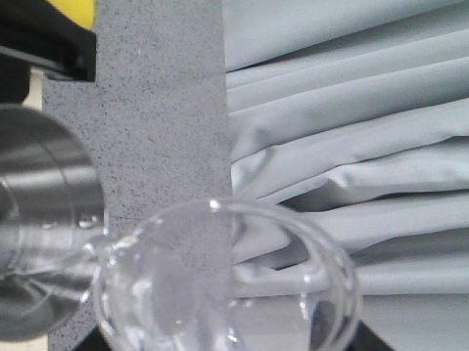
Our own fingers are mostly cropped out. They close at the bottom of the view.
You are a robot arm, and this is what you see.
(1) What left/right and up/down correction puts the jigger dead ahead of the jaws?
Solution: 5.4 cm to the left / 3.3 cm up.
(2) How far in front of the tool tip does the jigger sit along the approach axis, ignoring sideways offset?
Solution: 1.2 cm.
